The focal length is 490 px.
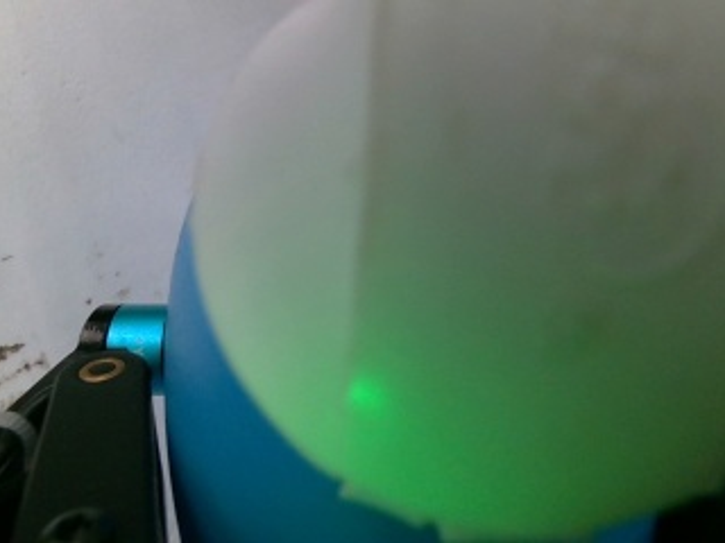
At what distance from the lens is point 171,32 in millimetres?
260

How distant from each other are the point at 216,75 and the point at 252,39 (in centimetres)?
3.1

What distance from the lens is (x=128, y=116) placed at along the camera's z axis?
0.788 feet

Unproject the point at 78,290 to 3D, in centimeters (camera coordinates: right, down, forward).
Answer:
(-12.6, 0.9, 20.9)

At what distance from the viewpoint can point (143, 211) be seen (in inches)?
8.85

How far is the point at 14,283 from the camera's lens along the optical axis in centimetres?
20.7

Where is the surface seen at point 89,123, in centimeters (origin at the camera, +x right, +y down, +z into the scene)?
(-13.7, -7.5, 23.7)

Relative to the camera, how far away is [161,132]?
0.786 feet

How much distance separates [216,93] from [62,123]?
0.257 ft

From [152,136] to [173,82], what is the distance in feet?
0.11

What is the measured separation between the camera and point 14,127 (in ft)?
0.76

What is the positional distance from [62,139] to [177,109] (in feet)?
0.19

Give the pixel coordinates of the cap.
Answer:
(513, 261)

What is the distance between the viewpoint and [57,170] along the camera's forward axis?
0.23m

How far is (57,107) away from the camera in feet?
0.78
